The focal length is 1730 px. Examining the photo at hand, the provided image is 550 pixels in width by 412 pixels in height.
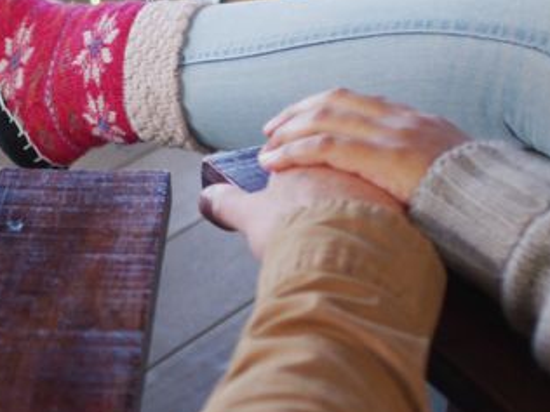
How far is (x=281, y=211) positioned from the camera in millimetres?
938

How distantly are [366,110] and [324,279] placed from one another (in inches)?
7.1

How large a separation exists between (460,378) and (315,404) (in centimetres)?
14

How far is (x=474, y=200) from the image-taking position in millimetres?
884

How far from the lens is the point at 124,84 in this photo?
1291 mm

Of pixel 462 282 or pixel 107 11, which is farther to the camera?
pixel 107 11

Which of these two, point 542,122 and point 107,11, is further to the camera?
point 107,11

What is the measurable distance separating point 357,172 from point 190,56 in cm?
37

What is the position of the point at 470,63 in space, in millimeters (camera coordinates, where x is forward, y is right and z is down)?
(1141, 125, -92)

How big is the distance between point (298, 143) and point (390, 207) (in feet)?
0.26

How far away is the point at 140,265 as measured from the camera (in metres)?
0.92

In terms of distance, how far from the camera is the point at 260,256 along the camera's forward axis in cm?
89

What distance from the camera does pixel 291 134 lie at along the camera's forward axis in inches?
38.4

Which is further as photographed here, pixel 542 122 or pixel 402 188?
pixel 542 122

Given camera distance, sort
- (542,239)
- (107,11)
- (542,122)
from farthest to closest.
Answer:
(107,11)
(542,122)
(542,239)

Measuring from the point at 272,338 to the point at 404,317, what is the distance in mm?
68

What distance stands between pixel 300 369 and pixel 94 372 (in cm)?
13

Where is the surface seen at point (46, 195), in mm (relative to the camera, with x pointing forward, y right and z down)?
(978, -129, -6)

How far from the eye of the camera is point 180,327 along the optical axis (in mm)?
1766

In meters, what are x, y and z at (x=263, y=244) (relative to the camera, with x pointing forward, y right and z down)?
(0.91, -0.01, 0.02)

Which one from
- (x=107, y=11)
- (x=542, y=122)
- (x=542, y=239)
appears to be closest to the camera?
(x=542, y=239)

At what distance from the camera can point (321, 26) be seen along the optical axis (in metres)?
1.21

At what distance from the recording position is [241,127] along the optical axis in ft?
4.12
